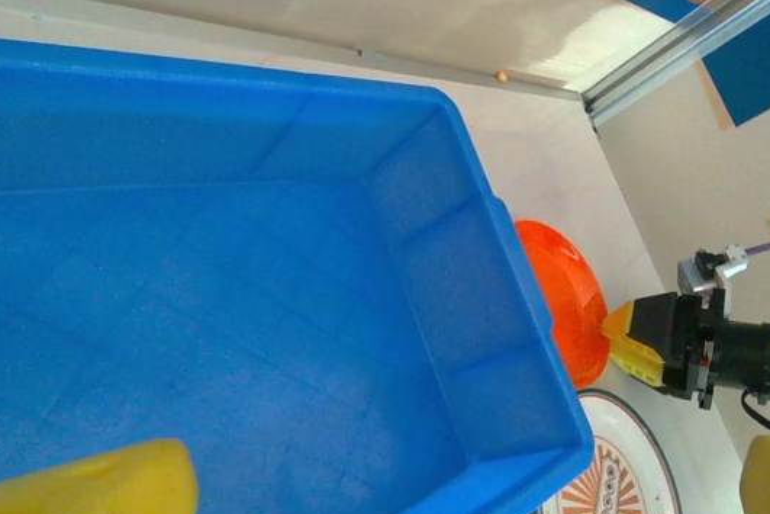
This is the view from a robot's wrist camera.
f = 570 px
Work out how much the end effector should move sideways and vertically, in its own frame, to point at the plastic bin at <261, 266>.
11.8 cm left / 7.9 cm down.

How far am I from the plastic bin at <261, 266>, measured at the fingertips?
Approx. 26.8 cm.

